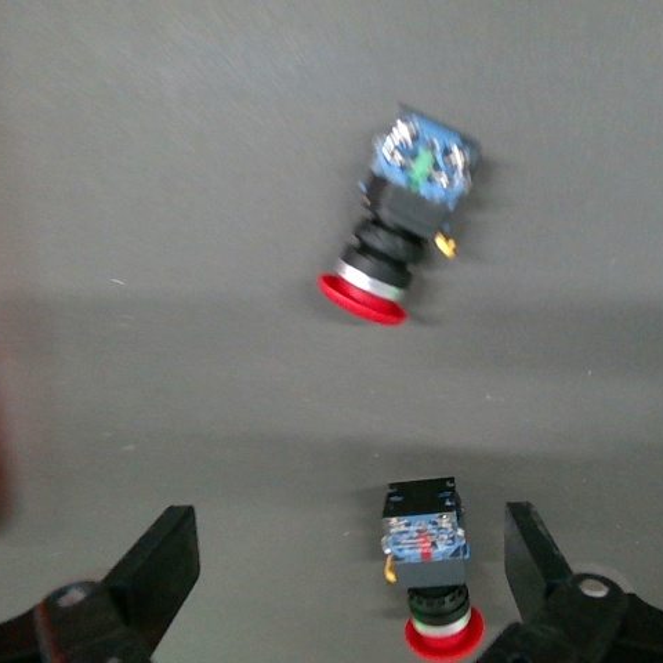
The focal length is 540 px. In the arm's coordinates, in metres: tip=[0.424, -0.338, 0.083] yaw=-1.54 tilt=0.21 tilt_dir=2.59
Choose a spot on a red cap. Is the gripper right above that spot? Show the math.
Red cap: pixel (350, 297)
Going straight down, the gripper lands at: (388, 416)
Error right in the picture ≈ -0.011 m
Error up in the picture ≈ 0.064 m
Picture right, in the arm's axes = (cos(yaw), sin(yaw)) = (cos(-1.54), sin(-1.54)) = (0.031, -1.000)
Picture up, in the arm's axes = (-sin(yaw), cos(yaw)) = (1.000, 0.031)
Move = error right · picture right + error up · picture up = -0.011 · (0.031, -1.000) + 0.064 · (1.000, 0.031) = (0.064, 0.013) m
Target = tip + move = (0.424, -0.338) + (0.064, 0.013) = (0.488, -0.325) m
Distance to move = √(0.064² + 0.013²) = 0.065 m
Lined up (within 0.02 m)? 0.065 ≥ 0.02, so no
